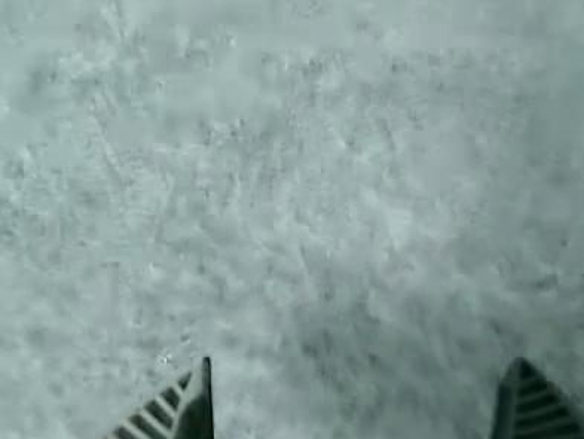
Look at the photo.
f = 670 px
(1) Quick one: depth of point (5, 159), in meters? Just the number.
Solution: 0.162
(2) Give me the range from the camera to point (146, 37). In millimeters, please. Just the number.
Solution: 170
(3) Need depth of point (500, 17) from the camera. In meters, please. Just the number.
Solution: 0.173
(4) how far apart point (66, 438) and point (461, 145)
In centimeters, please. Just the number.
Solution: 11.5
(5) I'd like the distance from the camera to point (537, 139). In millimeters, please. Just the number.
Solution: 166
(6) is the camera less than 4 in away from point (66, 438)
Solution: no
